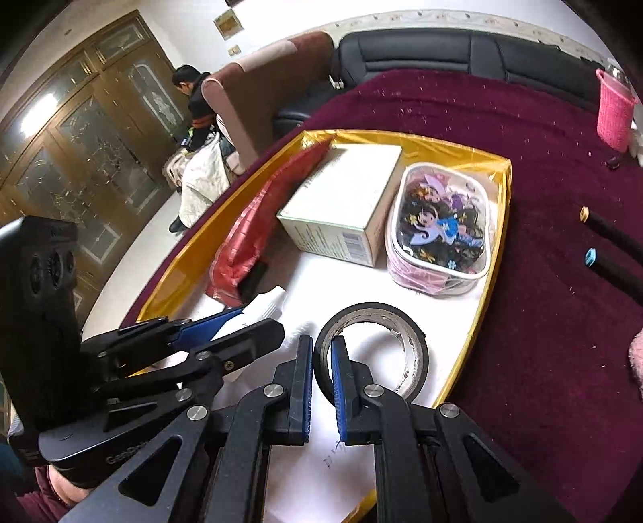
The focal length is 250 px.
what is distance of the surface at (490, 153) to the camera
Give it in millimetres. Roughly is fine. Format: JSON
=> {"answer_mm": 204}
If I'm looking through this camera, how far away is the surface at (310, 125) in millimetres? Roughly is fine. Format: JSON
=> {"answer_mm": 348}
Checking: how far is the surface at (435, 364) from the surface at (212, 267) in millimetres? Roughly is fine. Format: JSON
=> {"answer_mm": 175}
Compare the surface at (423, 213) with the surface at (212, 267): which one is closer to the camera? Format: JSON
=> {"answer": "surface at (423, 213)"}
